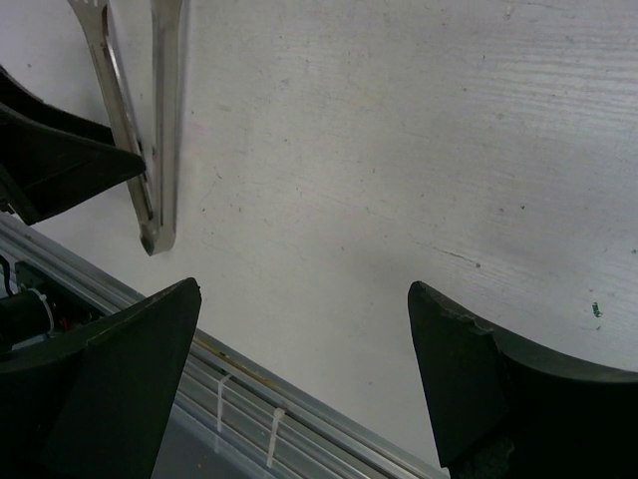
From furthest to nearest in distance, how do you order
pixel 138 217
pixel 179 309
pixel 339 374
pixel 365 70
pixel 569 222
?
1. pixel 138 217
2. pixel 339 374
3. pixel 365 70
4. pixel 569 222
5. pixel 179 309

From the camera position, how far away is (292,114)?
27.1 centimetres

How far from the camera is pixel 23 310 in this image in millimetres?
488

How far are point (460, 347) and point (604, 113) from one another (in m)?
0.16

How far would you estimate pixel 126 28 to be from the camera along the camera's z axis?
339mm

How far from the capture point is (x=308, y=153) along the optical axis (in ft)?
0.89

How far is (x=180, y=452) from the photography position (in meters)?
0.46

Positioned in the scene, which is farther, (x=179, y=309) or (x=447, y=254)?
(x=447, y=254)

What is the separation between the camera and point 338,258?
279 millimetres

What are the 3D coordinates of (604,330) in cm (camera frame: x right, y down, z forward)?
(15.0, 4.5, 20.2)

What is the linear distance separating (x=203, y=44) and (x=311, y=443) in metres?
0.34

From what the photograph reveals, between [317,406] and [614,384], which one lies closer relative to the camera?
[614,384]

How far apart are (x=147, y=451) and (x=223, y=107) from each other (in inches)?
10.10

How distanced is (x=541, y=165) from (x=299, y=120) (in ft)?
0.50

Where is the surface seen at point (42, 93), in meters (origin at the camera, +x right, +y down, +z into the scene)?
(-0.310, -0.170, 0.432)

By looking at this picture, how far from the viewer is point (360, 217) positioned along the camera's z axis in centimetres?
26.2

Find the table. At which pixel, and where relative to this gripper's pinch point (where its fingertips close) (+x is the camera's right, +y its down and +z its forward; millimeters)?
(398,150), offset (54, -75, 89)

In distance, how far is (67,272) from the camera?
50.7 cm
